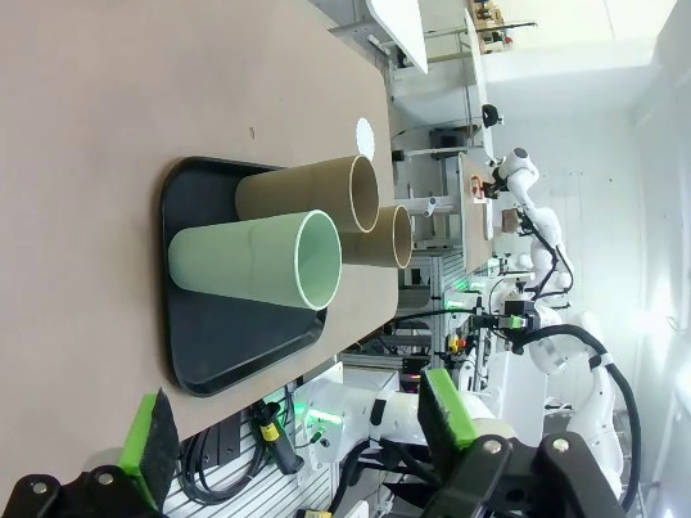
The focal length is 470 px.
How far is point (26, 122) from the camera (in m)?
0.33
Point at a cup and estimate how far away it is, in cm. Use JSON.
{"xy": [279, 260], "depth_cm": 37.6}
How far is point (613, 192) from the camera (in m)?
4.16
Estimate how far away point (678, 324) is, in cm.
282.3
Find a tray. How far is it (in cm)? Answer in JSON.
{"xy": [225, 338], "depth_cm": 53.2}
